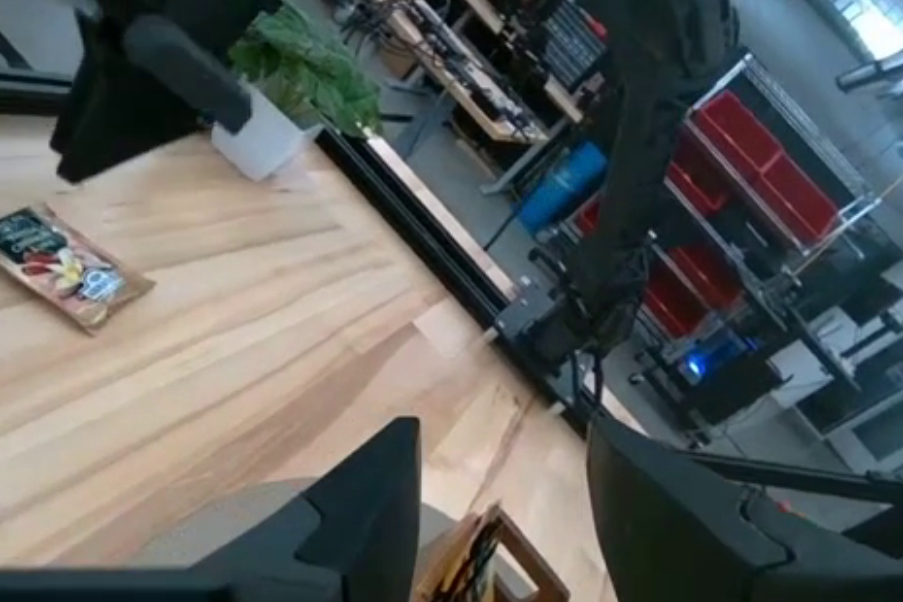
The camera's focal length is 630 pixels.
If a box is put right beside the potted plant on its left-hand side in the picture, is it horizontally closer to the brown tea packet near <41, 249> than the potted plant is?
yes
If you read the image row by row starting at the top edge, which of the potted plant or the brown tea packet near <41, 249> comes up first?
the potted plant
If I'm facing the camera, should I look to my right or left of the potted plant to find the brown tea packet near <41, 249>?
right
